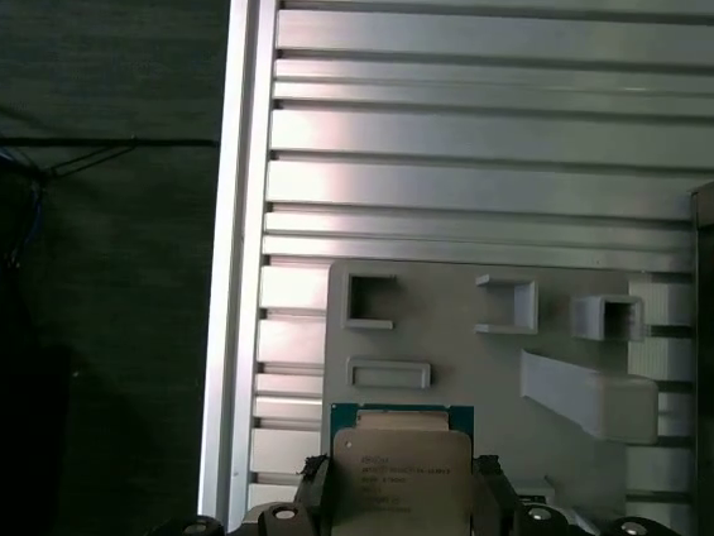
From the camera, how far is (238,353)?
372 mm

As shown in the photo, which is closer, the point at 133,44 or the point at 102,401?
the point at 102,401

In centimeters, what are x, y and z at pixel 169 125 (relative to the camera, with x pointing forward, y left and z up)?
(127.3, 46.9, 35.7)

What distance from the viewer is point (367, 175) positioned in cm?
37.8

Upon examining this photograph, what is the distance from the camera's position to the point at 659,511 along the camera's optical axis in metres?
0.35

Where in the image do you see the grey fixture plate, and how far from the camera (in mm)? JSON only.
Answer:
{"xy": [474, 350], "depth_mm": 357}

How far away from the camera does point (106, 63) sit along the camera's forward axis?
51.23 inches

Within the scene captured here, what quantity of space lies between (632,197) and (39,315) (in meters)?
1.33

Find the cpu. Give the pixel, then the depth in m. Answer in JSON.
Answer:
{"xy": [401, 469], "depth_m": 0.151}

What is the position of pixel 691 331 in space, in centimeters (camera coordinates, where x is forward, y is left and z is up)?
(36.0, -24.8, -4.7)

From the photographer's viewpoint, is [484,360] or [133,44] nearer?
[484,360]

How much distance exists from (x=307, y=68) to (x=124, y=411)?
1.09 m

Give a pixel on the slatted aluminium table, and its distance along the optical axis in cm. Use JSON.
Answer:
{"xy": [499, 121], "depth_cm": 37.7}

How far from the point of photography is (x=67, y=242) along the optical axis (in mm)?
1257

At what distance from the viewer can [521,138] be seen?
1.231 ft

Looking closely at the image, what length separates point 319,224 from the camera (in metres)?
0.38

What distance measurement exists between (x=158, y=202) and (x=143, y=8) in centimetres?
51.5

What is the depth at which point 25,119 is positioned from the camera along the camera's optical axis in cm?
130.2

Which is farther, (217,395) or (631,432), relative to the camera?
(217,395)

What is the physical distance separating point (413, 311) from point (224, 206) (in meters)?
0.16
